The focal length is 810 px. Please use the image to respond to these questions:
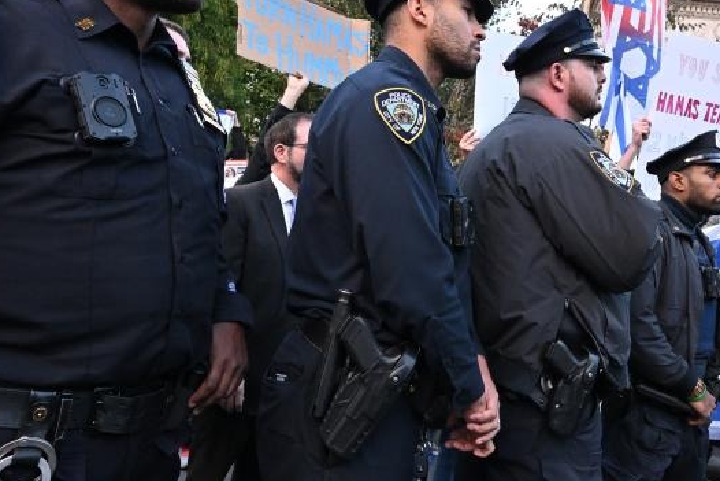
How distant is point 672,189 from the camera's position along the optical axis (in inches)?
148

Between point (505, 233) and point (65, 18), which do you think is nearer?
point (65, 18)

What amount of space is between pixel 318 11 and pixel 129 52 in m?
5.28

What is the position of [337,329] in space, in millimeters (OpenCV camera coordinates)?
(-54, 226, 2082)

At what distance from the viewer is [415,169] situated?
2135 mm

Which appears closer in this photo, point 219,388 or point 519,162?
point 219,388

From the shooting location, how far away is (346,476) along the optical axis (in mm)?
2072

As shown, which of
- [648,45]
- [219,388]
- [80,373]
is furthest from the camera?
[648,45]

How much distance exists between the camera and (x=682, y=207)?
12.1ft

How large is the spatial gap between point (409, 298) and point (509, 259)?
24.8 inches

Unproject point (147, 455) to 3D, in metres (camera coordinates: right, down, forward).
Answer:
(-0.45, 0.46, 1.79)

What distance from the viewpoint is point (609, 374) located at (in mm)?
2520

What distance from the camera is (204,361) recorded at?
1.96 metres

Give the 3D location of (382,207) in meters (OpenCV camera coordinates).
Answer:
(0.06, -0.08, 2.06)

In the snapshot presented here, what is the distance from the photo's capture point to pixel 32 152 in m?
1.55

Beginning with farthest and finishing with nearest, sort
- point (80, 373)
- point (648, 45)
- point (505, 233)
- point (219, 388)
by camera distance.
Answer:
point (648, 45), point (505, 233), point (219, 388), point (80, 373)

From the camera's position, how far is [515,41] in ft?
21.2

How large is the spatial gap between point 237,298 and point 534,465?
1013 mm

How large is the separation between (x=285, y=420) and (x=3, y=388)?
2.75ft

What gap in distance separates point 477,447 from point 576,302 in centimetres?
58

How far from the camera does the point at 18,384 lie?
153 cm

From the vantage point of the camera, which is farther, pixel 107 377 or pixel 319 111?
pixel 319 111

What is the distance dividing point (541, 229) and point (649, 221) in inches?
13.0
